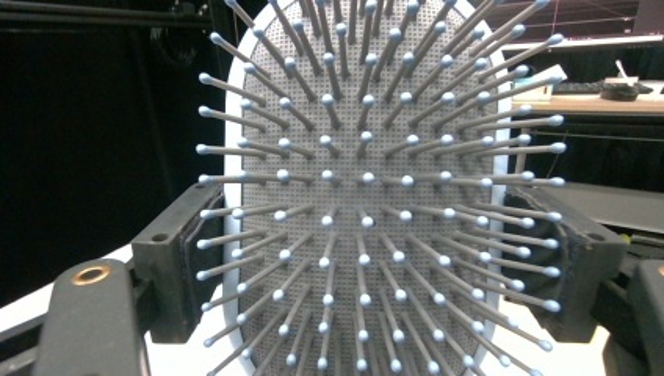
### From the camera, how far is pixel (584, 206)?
The camera is 135.8 cm from pixel (584, 206).

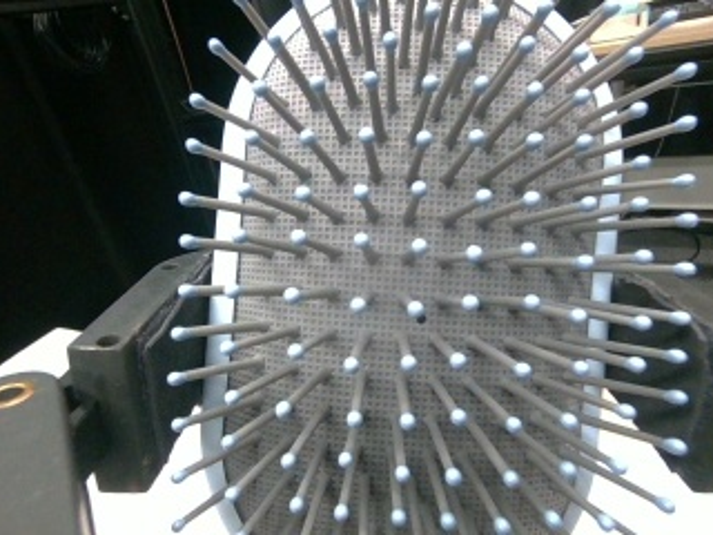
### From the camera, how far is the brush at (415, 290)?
The camera is 9.3 cm from the brush at (415, 290).

